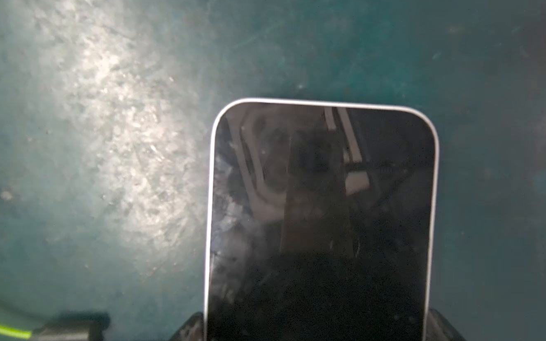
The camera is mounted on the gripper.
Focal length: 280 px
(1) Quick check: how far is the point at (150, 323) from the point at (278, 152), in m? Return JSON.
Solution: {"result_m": 0.089}
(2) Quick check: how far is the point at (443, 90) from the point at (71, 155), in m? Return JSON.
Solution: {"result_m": 0.140}
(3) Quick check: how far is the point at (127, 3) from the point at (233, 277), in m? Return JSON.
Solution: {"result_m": 0.092}
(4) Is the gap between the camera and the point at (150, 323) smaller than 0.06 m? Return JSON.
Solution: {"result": false}
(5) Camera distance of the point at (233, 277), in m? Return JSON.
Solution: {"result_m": 0.090}
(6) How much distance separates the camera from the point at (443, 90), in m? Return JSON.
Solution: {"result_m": 0.099}
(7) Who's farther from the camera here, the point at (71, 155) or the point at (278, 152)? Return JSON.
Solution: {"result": "point at (71, 155)"}
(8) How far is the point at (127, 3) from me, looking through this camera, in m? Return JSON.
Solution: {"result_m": 0.100}
